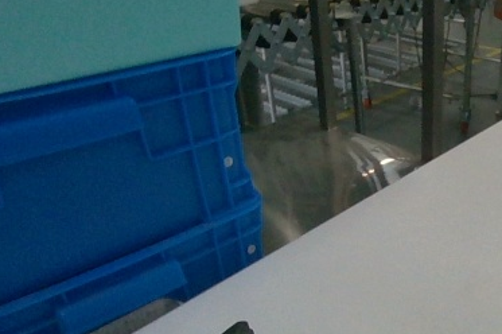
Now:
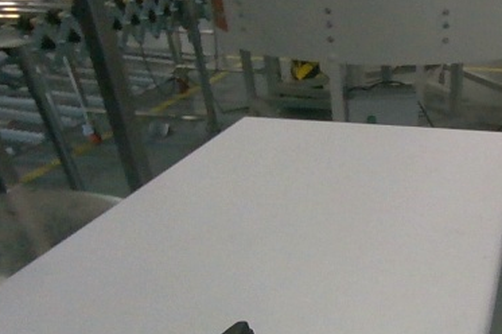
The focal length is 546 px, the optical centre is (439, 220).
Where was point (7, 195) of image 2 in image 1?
[327, 134]
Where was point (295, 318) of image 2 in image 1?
out of view
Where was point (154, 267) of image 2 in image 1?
[494, 200]
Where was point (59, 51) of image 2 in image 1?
[372, 26]
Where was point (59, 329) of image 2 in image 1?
[435, 229]
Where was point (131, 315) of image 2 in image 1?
[485, 231]
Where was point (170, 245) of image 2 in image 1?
out of view
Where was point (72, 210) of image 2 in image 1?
[372, 155]
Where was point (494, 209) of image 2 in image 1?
out of view
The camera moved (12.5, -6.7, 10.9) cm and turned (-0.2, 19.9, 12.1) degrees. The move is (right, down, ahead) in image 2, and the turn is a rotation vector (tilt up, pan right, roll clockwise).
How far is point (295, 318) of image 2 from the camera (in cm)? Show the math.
In image 1: out of view, so can't triangulate
Depth by eye ~ 50.5 cm
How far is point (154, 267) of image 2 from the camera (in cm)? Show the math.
In image 1: (494, 200)
Lens distortion: small
Without the rotation = (494, 200) rotated by (0.2, -19.9, -12.1) degrees = (297, 207)
Disparity in x = 297 - 154 = 143 px
Pixels from centre = 297 - 439 = -142 px
Depth = (focal length * move right - pixels from centre * move ahead) / disparity = (546 * 12.5 - (-142) * 10.9) / 143 = (6825 - (-1547.8)) / 143 = 8372.8 / 143 = 58.6 cm
